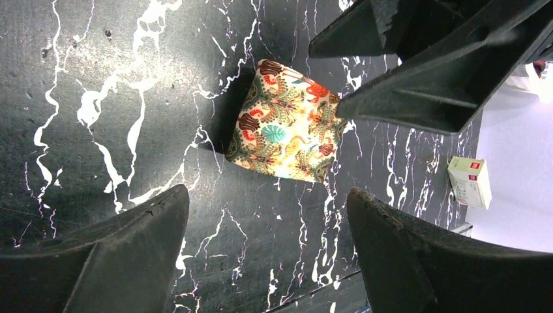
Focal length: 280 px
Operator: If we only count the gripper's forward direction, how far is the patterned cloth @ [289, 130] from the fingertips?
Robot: 5.5cm.
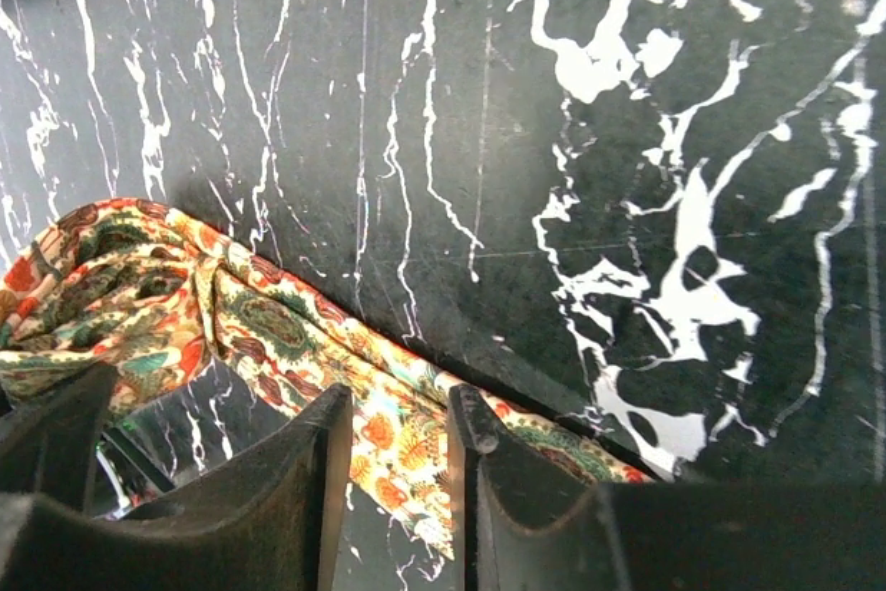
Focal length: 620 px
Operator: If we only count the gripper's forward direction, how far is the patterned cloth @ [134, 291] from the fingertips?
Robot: 8.4cm.
